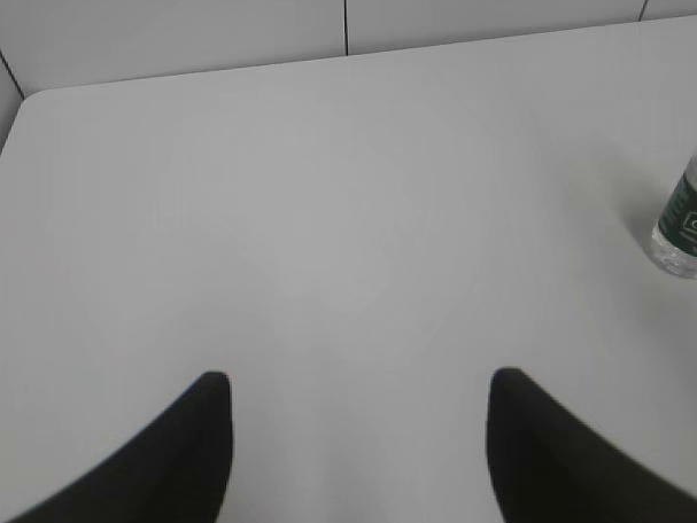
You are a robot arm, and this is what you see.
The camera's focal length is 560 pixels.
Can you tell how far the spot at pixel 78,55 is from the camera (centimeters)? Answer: 65.2
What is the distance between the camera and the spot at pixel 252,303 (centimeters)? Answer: 43.9
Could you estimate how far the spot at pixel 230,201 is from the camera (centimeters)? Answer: 52.0
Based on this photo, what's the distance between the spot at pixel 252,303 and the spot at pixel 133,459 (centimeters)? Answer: 35.6
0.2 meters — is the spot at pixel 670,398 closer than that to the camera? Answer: Nope.
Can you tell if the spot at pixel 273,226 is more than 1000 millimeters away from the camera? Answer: Nope.
